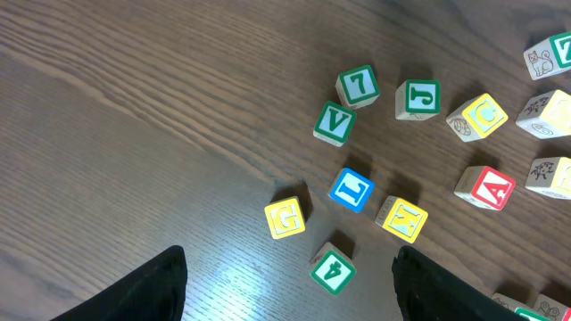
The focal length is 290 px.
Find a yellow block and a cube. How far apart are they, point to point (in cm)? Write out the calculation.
Yellow block: pixel (284, 215), depth ≈ 25.5 cm
Cube: pixel (355, 85), depth ≈ 25.8 cm
Difference in the image plane ≈ 13.2 cm
Depth difference = 25.8 − 25.5 = 0.3 cm
Straight-line distance = √(difference in the image plane² + depth difference²) = √(13.2² + 0.3²) = 13.2 cm
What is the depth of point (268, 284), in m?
0.282
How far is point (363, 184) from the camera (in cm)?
25.2
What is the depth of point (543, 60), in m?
0.261
